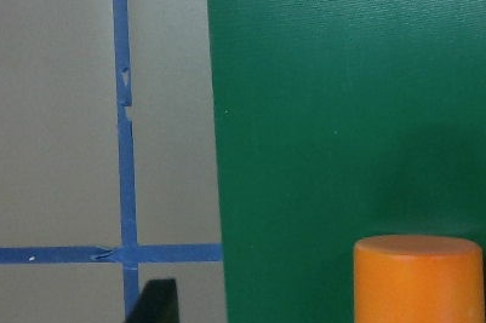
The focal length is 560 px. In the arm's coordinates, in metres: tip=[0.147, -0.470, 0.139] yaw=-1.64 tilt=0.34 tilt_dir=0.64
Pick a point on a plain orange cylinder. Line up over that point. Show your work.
Plain orange cylinder: at (418, 283)
Spot straight below the gripper: (366, 264)
Gap right in the image ≈ 0.018 m
Gap up in the image ≈ -0.006 m
Image right, in the arm's axes = (cos(yaw), sin(yaw)) = (cos(-1.64), sin(-1.64)) = (-0.069, -0.998)
Image up, in the arm's axes = (-sin(yaw), cos(yaw)) = (0.998, -0.069)
Move = gap right · image right + gap up · image up = 0.018 · (-0.069, -0.998) + (-0.006) · (0.998, -0.069) = (-0.007, -0.018) m
Goal = tip + move = (0.147, -0.470) + (-0.007, -0.018) = (0.140, -0.488) m
Length of the move = √((-0.007)² + (-0.018)²) = 0.019 m
Lined up to begin with (within 0.02 m)? 0.019 < 0.02, so yes
